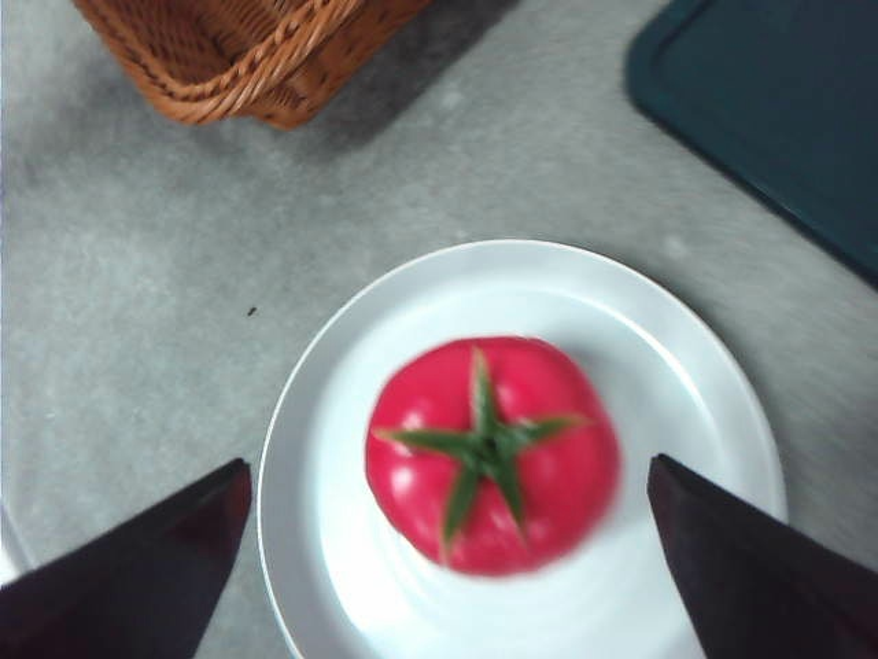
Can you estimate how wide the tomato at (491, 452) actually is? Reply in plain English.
About 7.3 centimetres.
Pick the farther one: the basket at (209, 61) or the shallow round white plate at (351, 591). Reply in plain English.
The basket.
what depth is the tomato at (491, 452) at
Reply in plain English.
It's roughly 17.0 centimetres from the lens.
